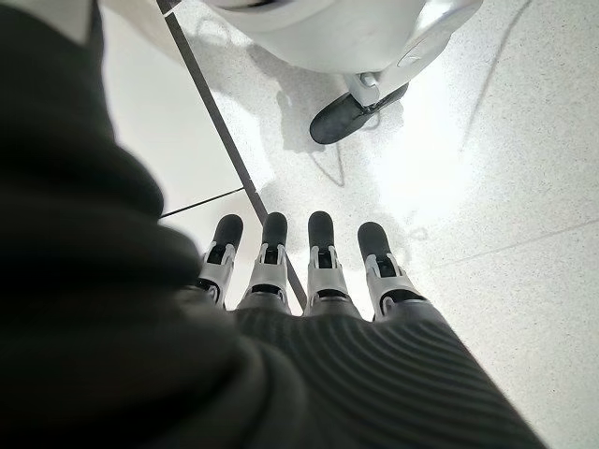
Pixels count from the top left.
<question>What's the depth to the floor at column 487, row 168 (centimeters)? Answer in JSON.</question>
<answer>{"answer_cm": 48.1}</answer>
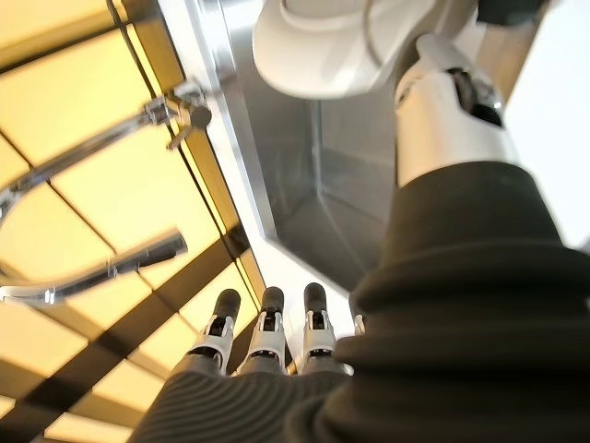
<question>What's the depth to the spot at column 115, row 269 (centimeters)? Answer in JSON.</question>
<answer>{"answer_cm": 29.9}</answer>
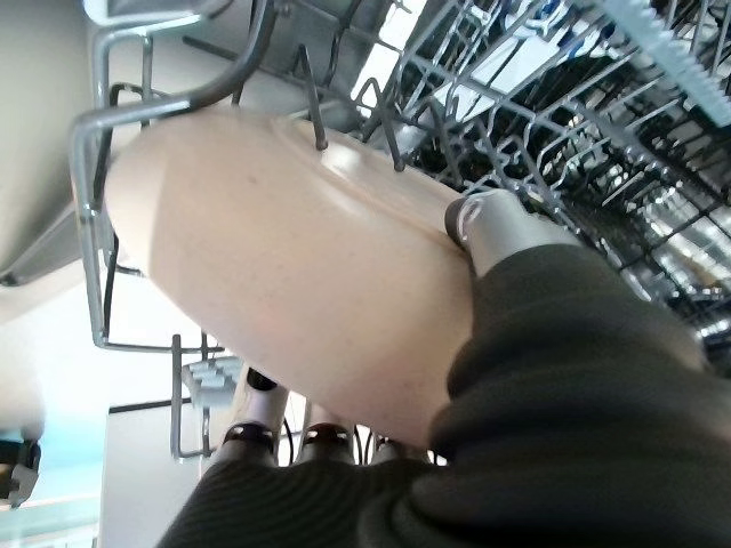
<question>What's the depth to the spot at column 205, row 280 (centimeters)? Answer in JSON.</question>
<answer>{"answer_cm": 8.6}</answer>
